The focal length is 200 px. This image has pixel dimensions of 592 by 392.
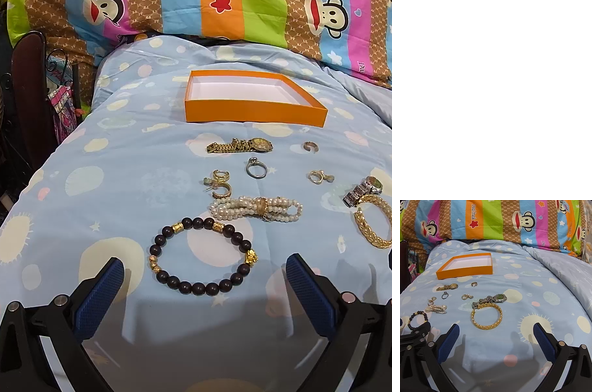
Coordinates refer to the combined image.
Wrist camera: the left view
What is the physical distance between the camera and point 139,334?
0.09 metres

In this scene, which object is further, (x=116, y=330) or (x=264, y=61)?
(x=264, y=61)

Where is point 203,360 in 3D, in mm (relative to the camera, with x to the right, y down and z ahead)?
(3, 90, 81)

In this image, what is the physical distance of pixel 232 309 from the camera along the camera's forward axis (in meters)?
0.10

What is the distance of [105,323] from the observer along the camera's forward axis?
0.10 meters

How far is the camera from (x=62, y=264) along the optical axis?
12.6cm

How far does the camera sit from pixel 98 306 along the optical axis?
7.5 cm

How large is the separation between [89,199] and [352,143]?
1.096 feet

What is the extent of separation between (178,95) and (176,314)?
0.34 metres

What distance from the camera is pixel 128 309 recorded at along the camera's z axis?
0.10m

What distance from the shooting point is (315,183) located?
0.544ft

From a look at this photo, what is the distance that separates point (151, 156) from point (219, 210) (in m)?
0.10

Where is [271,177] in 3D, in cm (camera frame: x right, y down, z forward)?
(7.0, -1.7, 17.5)

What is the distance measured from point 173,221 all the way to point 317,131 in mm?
228

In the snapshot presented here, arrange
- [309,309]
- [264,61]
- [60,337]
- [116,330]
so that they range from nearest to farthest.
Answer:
[60,337] → [309,309] → [116,330] → [264,61]

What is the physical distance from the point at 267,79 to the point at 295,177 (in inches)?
12.56

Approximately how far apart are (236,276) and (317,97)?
1.437 ft

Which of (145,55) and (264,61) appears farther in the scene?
(145,55)

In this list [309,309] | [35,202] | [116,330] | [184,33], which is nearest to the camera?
[309,309]

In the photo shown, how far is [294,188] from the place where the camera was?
16.3 centimetres

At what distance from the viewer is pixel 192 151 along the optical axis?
0.684 feet

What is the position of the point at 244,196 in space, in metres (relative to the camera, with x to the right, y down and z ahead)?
(0.038, 0.001, 0.154)
